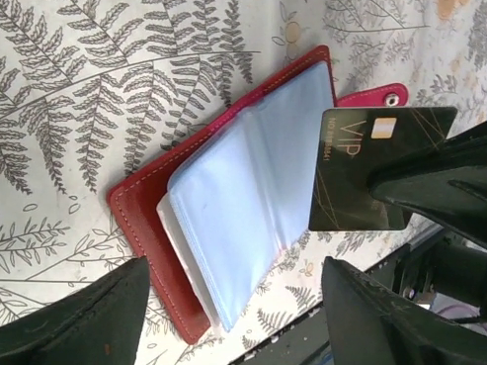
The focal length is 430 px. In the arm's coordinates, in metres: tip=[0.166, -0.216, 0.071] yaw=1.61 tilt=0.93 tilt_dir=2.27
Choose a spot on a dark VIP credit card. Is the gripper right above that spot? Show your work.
Dark VIP credit card: pixel (370, 136)
Going straight down, the gripper lands at: (140, 225)
Error right in the image ≈ 0.076 m
Error up in the image ≈ 0.037 m
Image right, in the arm's axes = (cos(yaw), sin(yaw)) = (cos(1.61), sin(1.61)) = (-0.039, 0.999)
Image up, in the arm's axes = (-sin(yaw), cos(yaw)) = (-0.999, -0.039)
Move = error right × image right + error up × image up = 0.076 × (-0.039, 0.999) + 0.037 × (-0.999, -0.039) = (-0.040, 0.074) m
Target = tip + move = (0.166, -0.216) + (-0.040, 0.074) = (0.126, -0.142) m
Distance to move = √((-0.040)² + 0.074²) = 0.084 m
Lined up (within 0.02 m)? 0.084 ≥ 0.02, so no
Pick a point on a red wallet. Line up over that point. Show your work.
Red wallet: pixel (134, 196)
Going straight down, the gripper lands at: (140, 225)
Error right in the image ≈ -0.001 m
Error up in the image ≈ 0.014 m
Image right, in the arm's axes = (cos(yaw), sin(yaw)) = (cos(1.61), sin(1.61)) = (-0.039, 0.999)
Image up, in the arm's axes = (-sin(yaw), cos(yaw)) = (-0.999, -0.039)
Move = error right × image right + error up × image up = -0.001 × (-0.039, 0.999) + 0.014 × (-0.999, -0.039) = (-0.014, -0.002) m
Target = tip + move = (0.166, -0.216) + (-0.014, -0.002) = (0.152, -0.218) m
Distance to move = √((-0.014)² + (-0.002)²) = 0.014 m
Already lined up (within 0.02 m)? 0.014 < 0.02, so yes
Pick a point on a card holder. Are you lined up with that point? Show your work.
Card holder: pixel (242, 183)
Going straight down, the gripper lands at: (140, 225)
Error right in the image ≈ 0.053 m
Error up in the image ≈ 0.010 m
Image right, in the arm's axes = (cos(yaw), sin(yaw)) = (cos(1.61), sin(1.61)) = (-0.039, 0.999)
Image up, in the arm's axes = (-sin(yaw), cos(yaw)) = (-0.999, -0.039)
Move = error right × image right + error up × image up = 0.053 × (-0.039, 0.999) + 0.010 × (-0.999, -0.039) = (-0.012, 0.053) m
Target = tip + move = (0.166, -0.216) + (-0.012, 0.053) = (0.154, -0.163) m
Distance to move = √((-0.012)² + 0.053²) = 0.054 m
Lined up (within 0.02 m)? 0.054 ≥ 0.02, so no
